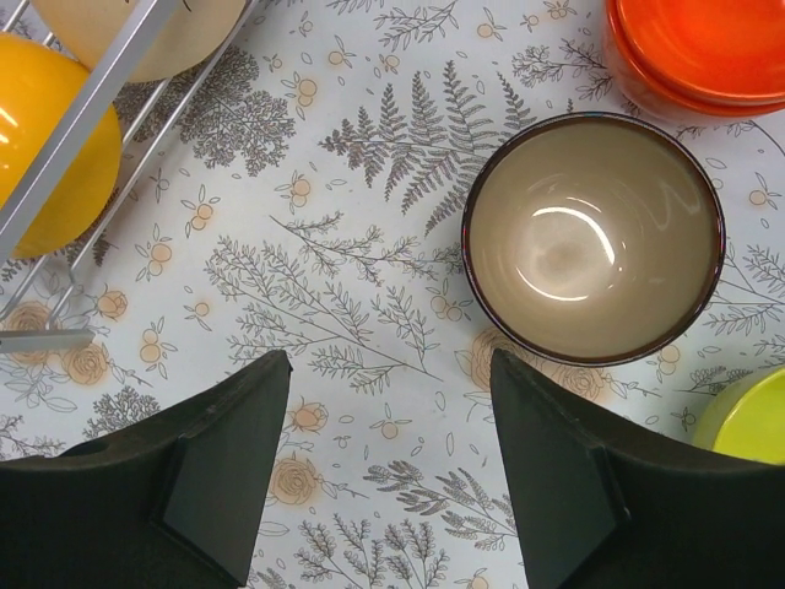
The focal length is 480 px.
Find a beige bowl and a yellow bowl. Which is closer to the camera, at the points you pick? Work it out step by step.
Beige bowl: at (595, 226), depth ~ 26.1 cm
Yellow bowl: at (42, 80), depth ~ 21.3 cm
Depths: 21.3 < 26.1
Closer: yellow bowl
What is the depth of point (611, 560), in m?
0.069
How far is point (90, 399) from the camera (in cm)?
29.1
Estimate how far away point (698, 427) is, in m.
0.241
